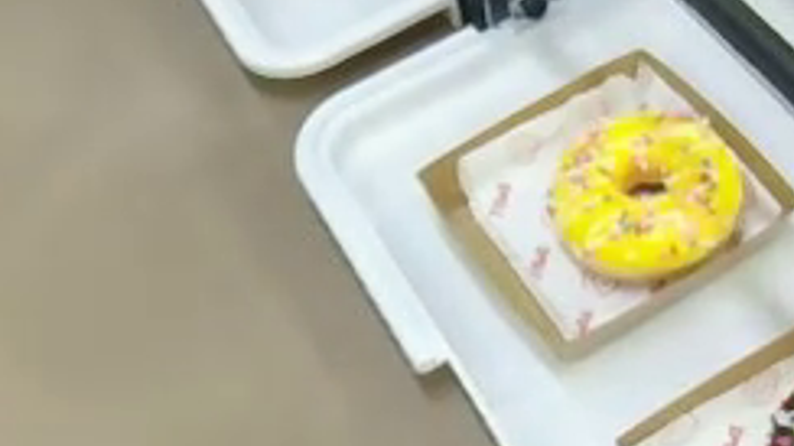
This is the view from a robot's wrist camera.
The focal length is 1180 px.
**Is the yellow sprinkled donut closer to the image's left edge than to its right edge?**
no

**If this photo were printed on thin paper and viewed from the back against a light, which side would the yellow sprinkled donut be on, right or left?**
left

